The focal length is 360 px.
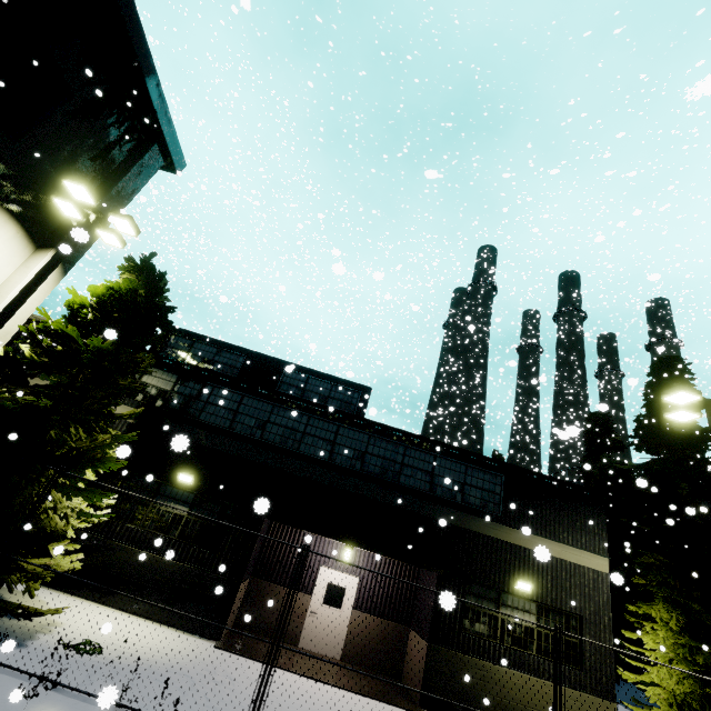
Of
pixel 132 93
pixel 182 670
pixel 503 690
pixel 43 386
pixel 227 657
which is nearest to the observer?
pixel 182 670

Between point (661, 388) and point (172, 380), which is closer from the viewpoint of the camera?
point (172, 380)

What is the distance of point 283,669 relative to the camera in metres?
9.83

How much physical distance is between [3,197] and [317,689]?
15.9m

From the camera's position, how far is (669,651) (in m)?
13.0

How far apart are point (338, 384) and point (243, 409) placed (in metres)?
5.36

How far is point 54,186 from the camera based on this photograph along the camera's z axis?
11359 mm

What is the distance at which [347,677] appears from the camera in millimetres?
10727

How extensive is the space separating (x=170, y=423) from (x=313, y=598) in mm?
8124

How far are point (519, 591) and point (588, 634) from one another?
243 cm

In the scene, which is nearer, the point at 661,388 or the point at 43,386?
the point at 43,386

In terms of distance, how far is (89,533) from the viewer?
11.1 m

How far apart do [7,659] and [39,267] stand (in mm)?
10241

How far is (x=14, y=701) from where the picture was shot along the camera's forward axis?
5.18m

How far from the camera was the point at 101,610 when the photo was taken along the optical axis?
32.7 ft

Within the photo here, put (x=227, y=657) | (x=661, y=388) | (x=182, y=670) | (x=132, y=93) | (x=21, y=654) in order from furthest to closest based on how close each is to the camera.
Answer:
(x=661, y=388) → (x=132, y=93) → (x=227, y=657) → (x=182, y=670) → (x=21, y=654)

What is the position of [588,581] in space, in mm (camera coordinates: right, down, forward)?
(8025, 7795, 12258)

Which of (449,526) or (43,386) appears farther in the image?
(449,526)

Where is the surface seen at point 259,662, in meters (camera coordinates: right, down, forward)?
(-2.66, 8.49, 9.83)

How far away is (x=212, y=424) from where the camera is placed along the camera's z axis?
1309cm

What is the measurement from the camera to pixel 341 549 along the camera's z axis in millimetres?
13523

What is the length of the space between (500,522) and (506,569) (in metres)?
1.44

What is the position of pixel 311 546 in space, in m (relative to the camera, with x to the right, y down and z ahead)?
(-1.66, 7.21, 13.45)
